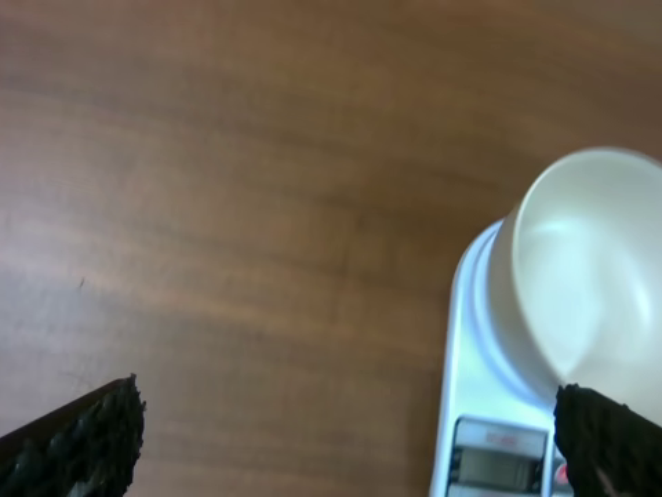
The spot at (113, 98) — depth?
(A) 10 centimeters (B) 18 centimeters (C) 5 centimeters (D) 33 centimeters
D
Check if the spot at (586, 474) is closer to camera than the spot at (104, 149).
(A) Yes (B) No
A
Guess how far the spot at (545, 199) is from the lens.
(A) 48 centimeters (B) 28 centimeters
B
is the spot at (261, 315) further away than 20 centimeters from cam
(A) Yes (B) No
A
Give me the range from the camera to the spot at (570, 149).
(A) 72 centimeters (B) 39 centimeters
B
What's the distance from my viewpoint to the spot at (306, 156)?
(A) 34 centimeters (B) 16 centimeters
A
